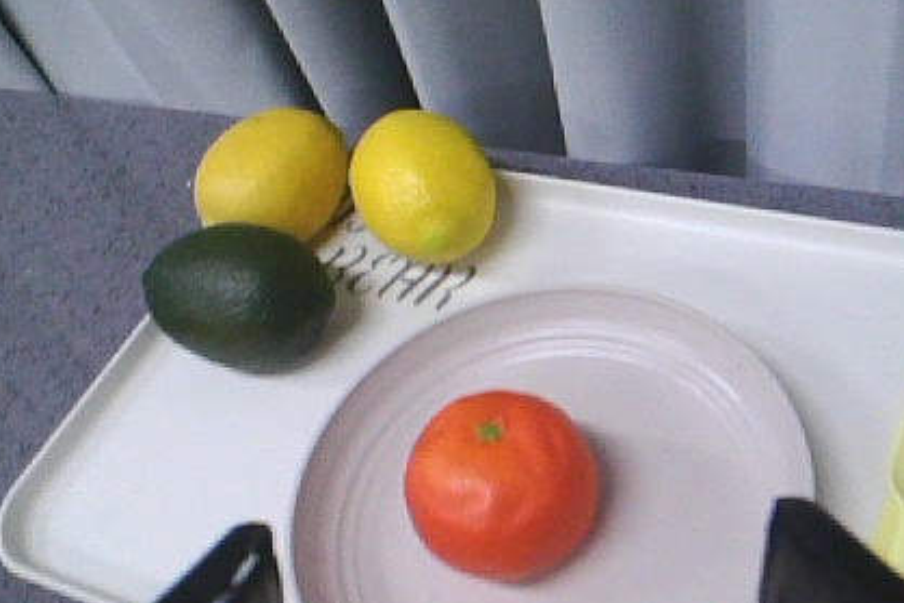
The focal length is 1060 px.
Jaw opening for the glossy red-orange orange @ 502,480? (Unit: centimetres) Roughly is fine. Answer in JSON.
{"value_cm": 7}

